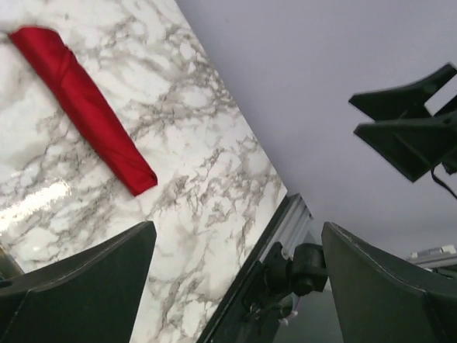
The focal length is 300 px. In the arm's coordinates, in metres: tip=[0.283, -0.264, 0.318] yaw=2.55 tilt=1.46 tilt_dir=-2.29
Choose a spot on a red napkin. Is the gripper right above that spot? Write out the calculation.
Red napkin: pixel (52, 60)
Going straight down, the gripper lands at: (24, 302)
Gap right in the picture ≈ -0.076 m, ignoring height (the point only appears right of the landing spot because of the viewpoint)
Gap up in the picture ≈ 0.292 m
Picture right, in the arm's axes = (cos(yaw), sin(yaw)) = (cos(2.55), sin(2.55)) = (-0.830, 0.558)
Picture up, in the arm's axes = (-sin(yaw), cos(yaw)) = (-0.558, -0.830)
Move = gap right * picture right + gap up * picture up = -0.076 * (-0.830, 0.558) + 0.292 * (-0.558, -0.830) = (-0.100, -0.285) m
Goal = tip + move = (0.283, -0.264) + (-0.100, -0.285) = (0.183, -0.549) m
Length of the move = sqrt((-0.100)^2 + (-0.285)^2) = 0.302 m
Lined up (within 0.02 m)? 0.302 >= 0.02, so no
